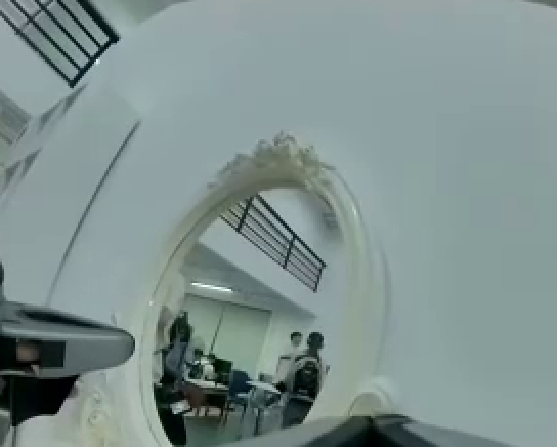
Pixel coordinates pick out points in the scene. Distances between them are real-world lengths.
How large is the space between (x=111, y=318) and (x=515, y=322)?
31.44 inches

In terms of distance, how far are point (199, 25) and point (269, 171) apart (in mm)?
1478

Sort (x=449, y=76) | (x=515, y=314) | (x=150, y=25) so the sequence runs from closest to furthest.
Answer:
(x=515, y=314), (x=449, y=76), (x=150, y=25)

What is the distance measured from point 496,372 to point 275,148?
56.0 cm

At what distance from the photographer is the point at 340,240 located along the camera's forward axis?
51.4 cm

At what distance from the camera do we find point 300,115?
733 mm

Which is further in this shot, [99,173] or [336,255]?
[99,173]

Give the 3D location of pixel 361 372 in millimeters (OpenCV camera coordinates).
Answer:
(101, 195, 365)

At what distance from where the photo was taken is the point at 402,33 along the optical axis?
0.76m

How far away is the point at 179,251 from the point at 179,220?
2.70 inches

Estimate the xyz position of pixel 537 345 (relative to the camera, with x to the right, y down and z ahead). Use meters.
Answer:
(0.328, 0.157, 0.286)

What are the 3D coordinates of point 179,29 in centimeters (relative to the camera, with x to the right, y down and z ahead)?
(-65.6, -117.5, 183.4)

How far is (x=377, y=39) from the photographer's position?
78.5 cm

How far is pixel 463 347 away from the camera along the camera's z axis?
0.34 meters

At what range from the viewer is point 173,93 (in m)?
1.22

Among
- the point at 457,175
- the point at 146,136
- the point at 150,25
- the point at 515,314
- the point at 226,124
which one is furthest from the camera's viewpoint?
the point at 150,25

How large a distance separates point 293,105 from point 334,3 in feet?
2.09

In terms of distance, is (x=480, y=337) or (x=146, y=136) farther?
(x=146, y=136)

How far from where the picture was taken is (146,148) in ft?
3.50

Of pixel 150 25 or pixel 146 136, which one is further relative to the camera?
pixel 150 25

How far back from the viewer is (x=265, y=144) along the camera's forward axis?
0.66 meters

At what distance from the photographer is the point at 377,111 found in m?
0.62

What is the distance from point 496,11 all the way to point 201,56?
1.13 m
